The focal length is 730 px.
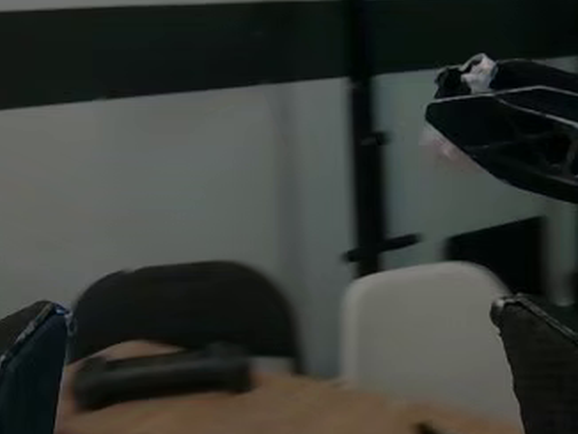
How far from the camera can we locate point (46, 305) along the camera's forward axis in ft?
0.33

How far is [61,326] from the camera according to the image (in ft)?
0.32

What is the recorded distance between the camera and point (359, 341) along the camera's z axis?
1011 millimetres

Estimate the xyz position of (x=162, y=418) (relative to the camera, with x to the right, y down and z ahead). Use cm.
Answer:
(-12.9, 20.5, 71.9)

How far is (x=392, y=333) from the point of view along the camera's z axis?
1.02 metres

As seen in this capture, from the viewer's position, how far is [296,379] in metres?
0.80

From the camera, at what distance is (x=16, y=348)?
83 mm

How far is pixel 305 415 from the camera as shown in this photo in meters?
0.71

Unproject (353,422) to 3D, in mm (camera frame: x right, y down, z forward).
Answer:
(60, 194, 686)

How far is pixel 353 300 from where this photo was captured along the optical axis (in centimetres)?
105.0

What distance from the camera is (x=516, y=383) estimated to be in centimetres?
10.5
